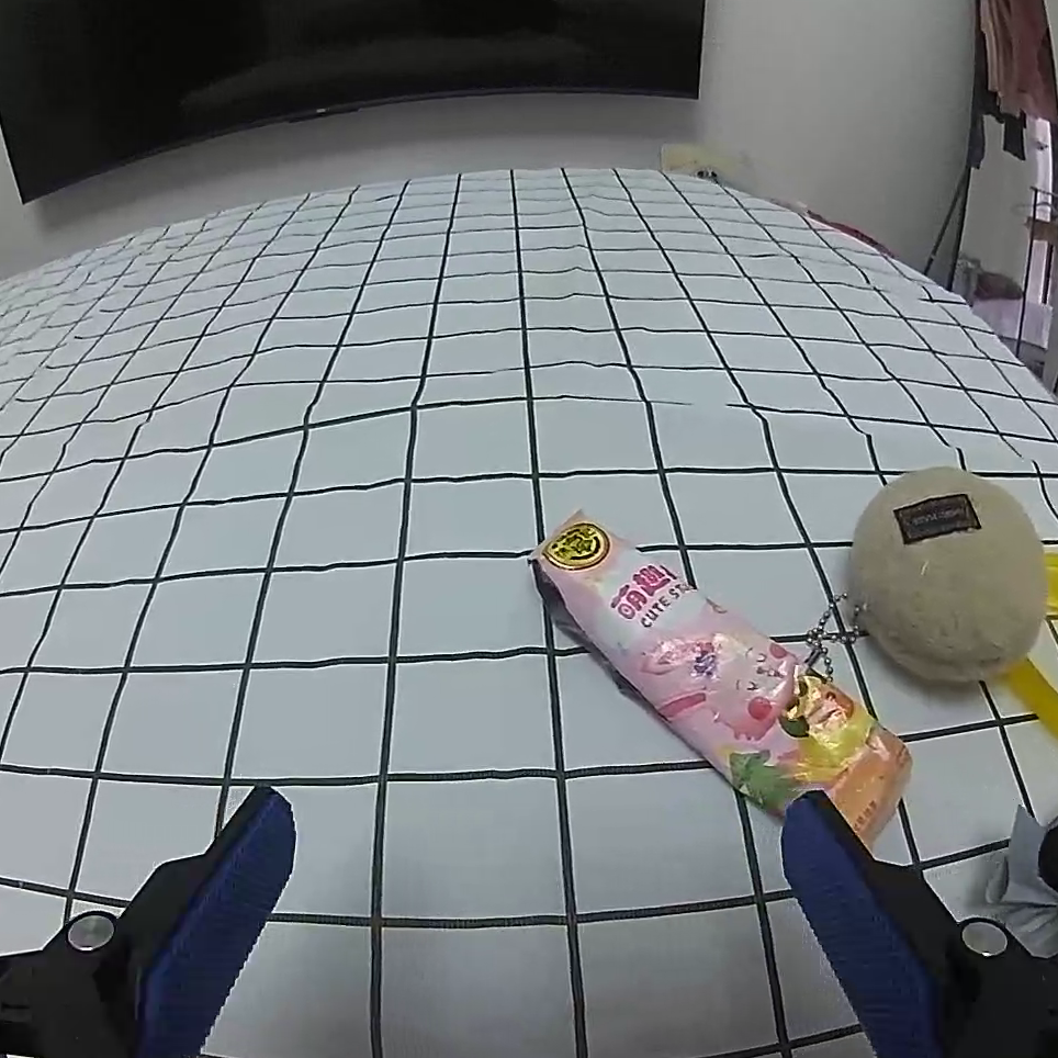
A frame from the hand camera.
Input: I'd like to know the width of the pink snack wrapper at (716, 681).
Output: About 3.4 centimeters, judging by the image.
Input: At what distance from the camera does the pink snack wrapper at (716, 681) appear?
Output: That's 16.7 centimeters.
